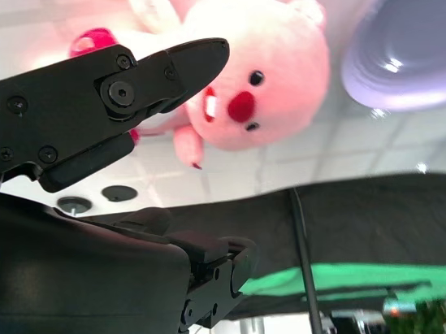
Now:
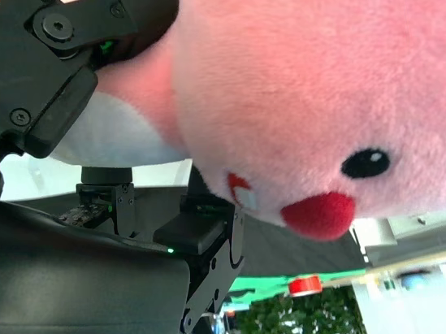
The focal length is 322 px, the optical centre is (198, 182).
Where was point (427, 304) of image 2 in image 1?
out of view
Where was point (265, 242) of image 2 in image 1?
[440, 230]
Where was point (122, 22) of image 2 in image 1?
moved
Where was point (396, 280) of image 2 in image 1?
out of view
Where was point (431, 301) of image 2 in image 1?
out of view
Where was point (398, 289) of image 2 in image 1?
out of view
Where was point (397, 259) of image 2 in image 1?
out of view
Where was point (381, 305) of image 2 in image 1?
out of view
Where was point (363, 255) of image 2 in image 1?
out of view
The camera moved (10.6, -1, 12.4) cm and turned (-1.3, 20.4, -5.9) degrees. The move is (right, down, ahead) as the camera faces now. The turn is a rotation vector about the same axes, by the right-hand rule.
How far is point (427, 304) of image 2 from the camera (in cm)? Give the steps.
Match in image 1: out of view, so can't triangulate
Estimated depth ≈ 191.8 cm
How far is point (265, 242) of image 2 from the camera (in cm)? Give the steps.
Match in image 1: (440, 230)
Lens distortion: too large to triangulate
Estimated depth ≈ 84.6 cm
